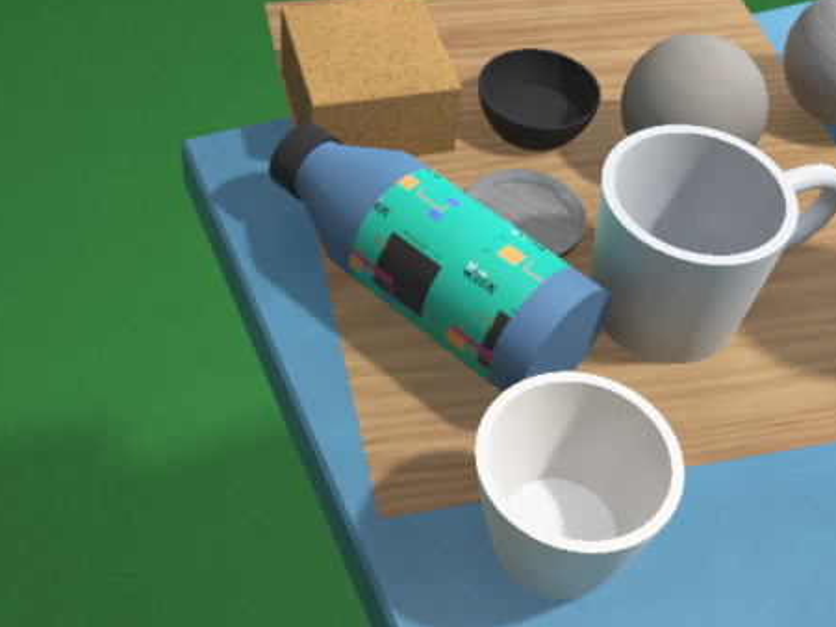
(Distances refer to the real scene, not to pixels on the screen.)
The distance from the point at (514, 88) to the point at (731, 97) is 0.114 metres.
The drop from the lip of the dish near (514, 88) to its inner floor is 0.017 metres.
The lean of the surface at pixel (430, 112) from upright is 0°.
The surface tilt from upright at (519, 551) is 12°.
